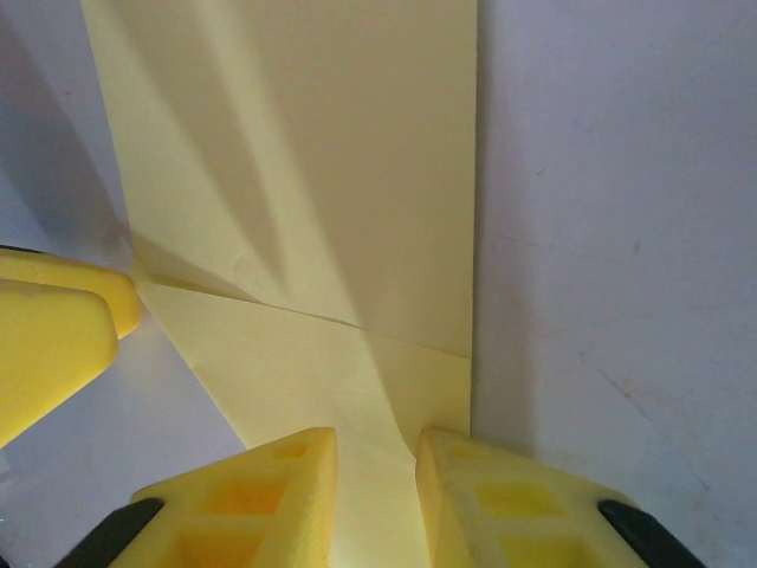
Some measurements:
Prompt: How far is the paper seen at (282, 372) in front of your fingers, counting only the gripper's forward direction? Report lengths in cm.
Response: 2 cm

Prompt: Left of the end effector or right of it, where's the paper seen at (282, 372)?
Response: Left

